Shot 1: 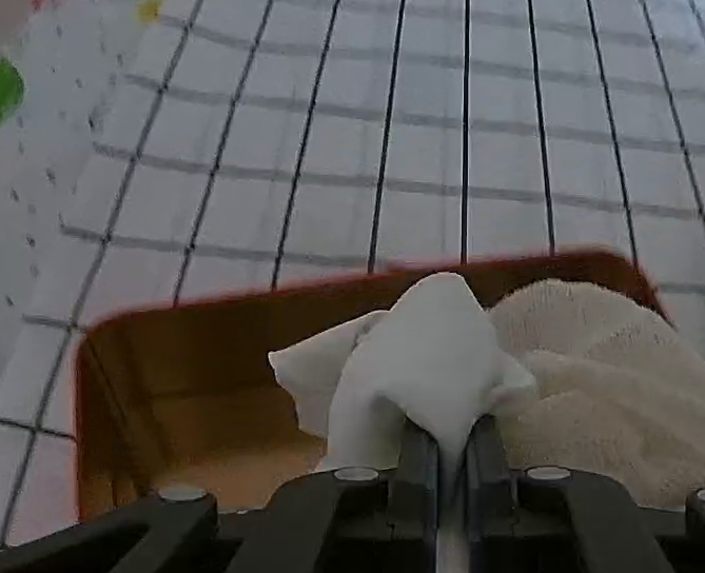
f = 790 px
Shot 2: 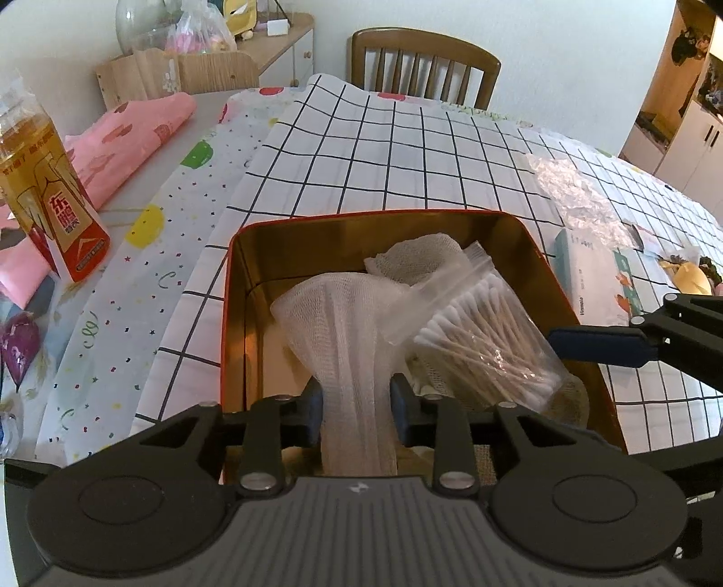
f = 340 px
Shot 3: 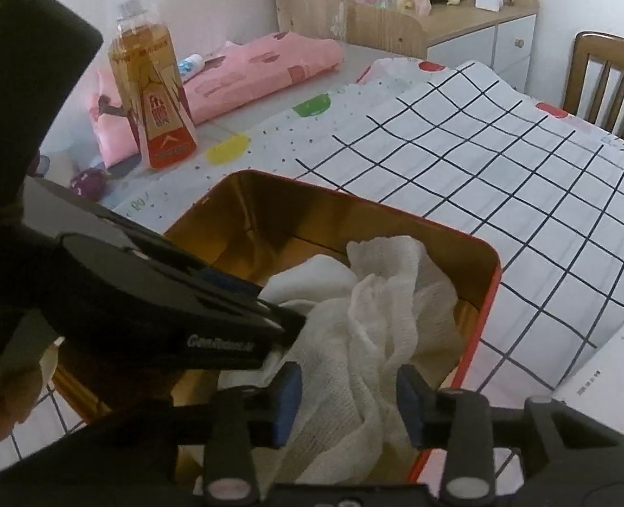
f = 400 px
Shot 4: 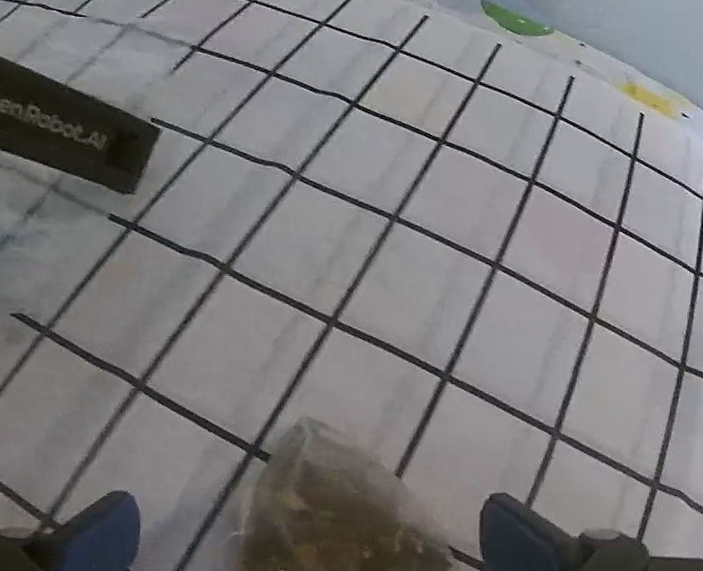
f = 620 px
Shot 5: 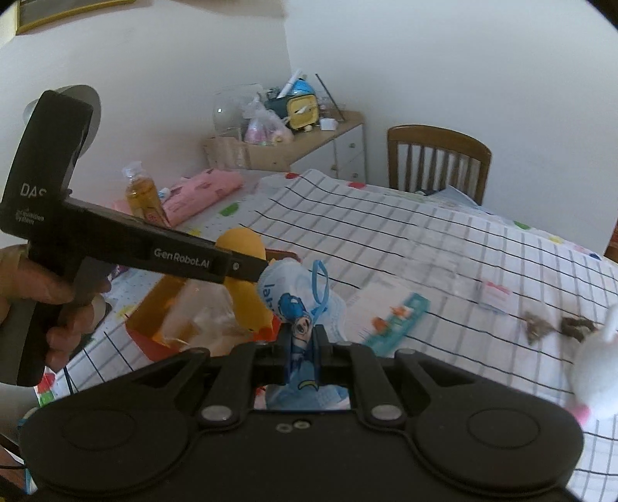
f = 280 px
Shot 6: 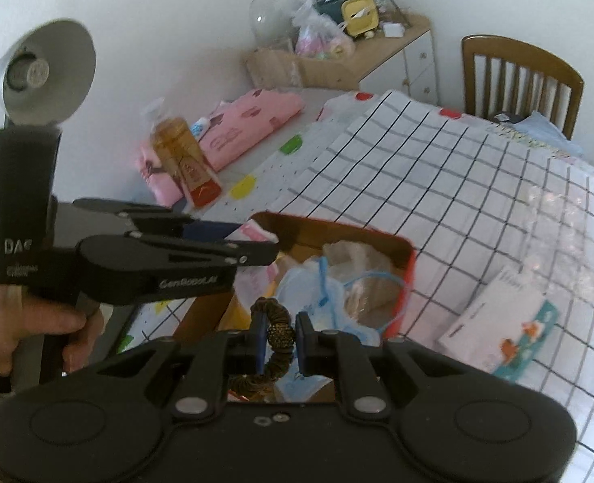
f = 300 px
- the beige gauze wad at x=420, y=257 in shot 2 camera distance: 203 mm
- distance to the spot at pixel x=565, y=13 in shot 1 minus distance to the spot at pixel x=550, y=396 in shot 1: 296 mm
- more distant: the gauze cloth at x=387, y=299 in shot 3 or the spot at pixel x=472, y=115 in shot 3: The spot at pixel x=472, y=115 in shot 3
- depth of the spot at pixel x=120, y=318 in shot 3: 95 mm
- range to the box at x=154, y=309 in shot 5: 360 mm
